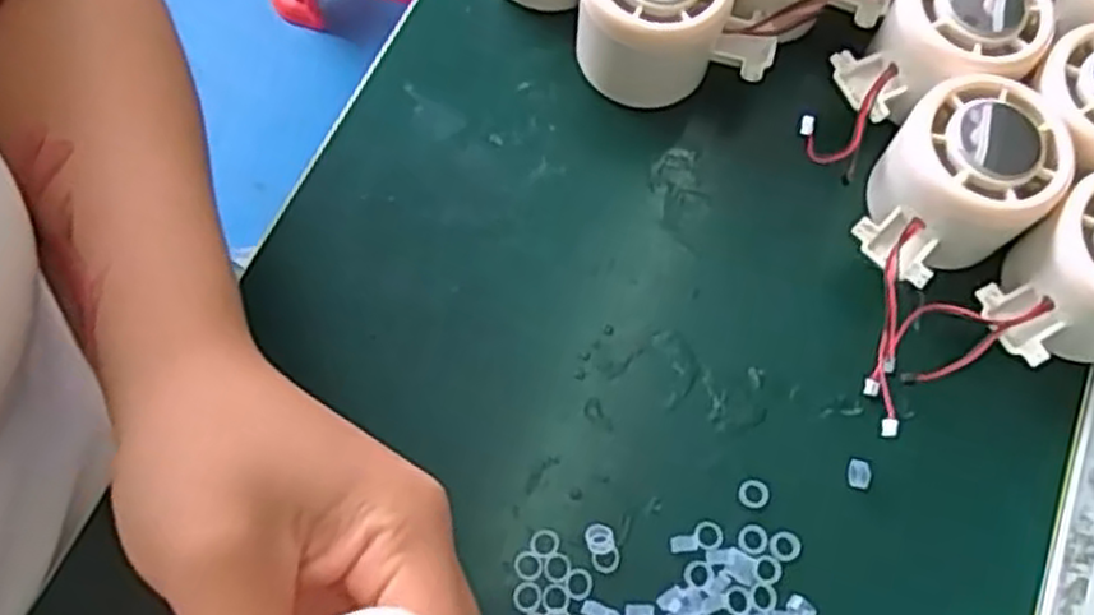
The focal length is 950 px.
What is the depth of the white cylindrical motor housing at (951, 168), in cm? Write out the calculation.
Opposite edges: (1042, 98), (875, 265)
Actual size ≈ 8.5 cm
Apparent size = √((1042 − 875)² + (265 − 98)²) = 236 px
Distance from the camera = focal length × actual size / apparent size = 950 × 8.5 / 236 = 34.2 cm
